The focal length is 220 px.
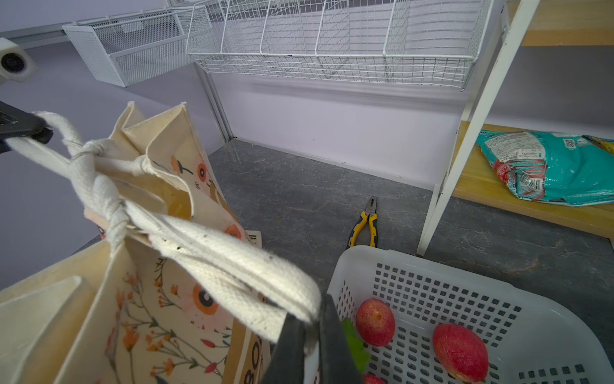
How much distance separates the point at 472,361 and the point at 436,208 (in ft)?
0.573

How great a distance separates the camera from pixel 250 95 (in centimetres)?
70.6

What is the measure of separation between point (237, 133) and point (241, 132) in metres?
0.031

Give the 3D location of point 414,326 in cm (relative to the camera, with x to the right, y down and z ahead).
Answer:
(15.5, 19.8, 31.9)

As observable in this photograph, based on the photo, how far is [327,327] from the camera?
0.072m

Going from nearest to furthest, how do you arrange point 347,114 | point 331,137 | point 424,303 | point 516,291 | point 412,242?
1. point 516,291
2. point 424,303
3. point 412,242
4. point 347,114
5. point 331,137

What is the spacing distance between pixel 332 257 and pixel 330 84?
0.390m

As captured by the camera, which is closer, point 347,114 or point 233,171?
point 347,114

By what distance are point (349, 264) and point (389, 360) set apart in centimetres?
13.3

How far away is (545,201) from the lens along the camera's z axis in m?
0.255

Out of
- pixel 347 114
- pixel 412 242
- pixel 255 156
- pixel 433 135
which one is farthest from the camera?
pixel 255 156

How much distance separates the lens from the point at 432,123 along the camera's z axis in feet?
1.552

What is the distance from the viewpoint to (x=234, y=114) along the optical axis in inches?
31.39

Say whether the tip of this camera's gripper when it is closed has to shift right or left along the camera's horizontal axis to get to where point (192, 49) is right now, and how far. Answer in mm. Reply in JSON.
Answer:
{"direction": "left", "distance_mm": 285}

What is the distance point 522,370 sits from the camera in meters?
0.259

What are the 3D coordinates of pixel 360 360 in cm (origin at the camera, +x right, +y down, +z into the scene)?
(5.4, 17.7, 23.1)

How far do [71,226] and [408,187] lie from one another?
87.1 cm

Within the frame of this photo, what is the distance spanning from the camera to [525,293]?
0.246 m

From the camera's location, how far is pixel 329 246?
444mm

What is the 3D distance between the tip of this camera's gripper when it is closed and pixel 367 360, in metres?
0.196

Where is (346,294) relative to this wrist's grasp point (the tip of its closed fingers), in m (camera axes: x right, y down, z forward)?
(0.053, 0.093, 0.207)

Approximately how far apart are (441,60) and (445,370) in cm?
37.1

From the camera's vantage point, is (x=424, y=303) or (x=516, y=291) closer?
(x=516, y=291)

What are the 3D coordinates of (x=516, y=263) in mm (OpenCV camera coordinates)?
(360, 129, 375)

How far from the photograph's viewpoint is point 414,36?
1.310 ft

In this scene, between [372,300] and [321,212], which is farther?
[321,212]

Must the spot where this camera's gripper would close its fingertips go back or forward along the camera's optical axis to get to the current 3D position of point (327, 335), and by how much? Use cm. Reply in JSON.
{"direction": "back", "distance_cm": 2.5}
